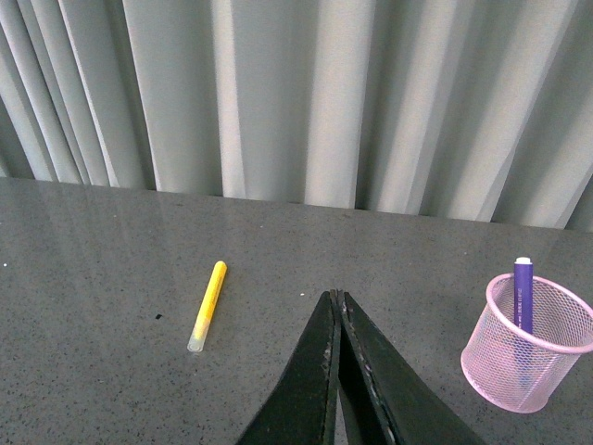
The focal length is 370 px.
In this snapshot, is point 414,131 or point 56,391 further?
point 414,131

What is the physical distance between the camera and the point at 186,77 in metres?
0.557

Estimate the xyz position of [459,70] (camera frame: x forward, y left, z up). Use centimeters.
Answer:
(52.3, -23.2, 22.4)

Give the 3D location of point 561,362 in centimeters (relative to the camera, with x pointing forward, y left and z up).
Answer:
(29.1, -21.0, -10.6)

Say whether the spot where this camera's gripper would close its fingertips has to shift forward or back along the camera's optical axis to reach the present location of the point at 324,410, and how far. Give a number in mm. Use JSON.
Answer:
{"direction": "back", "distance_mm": 42}

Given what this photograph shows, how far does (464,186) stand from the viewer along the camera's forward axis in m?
0.615

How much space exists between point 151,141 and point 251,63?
207 mm

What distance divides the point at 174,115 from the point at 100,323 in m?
0.333

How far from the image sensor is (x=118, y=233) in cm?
54.7

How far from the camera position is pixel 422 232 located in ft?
1.948

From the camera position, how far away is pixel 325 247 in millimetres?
542

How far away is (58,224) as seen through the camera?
0.560m

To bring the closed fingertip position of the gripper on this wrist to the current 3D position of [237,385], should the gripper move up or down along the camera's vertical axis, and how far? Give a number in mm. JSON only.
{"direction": "down", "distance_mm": 125}

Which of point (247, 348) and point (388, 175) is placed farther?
point (388, 175)

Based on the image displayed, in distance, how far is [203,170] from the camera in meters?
0.657

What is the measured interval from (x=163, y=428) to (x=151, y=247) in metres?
0.271

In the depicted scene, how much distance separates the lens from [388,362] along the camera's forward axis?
71 millimetres

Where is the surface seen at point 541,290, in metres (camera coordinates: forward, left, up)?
(0.343, -0.229, -0.058)

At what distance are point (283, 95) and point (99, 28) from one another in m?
0.276

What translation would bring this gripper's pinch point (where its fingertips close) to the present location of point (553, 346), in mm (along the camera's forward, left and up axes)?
(174, -185, -67)

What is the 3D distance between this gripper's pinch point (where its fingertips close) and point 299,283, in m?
0.372

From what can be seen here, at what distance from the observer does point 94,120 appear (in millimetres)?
578

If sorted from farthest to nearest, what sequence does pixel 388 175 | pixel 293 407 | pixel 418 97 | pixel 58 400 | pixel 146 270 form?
pixel 388 175 → pixel 418 97 → pixel 146 270 → pixel 58 400 → pixel 293 407

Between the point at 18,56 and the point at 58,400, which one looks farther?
the point at 18,56

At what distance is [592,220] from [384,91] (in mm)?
439

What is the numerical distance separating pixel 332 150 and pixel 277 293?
9.77 inches

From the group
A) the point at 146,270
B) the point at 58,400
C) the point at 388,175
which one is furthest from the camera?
the point at 388,175
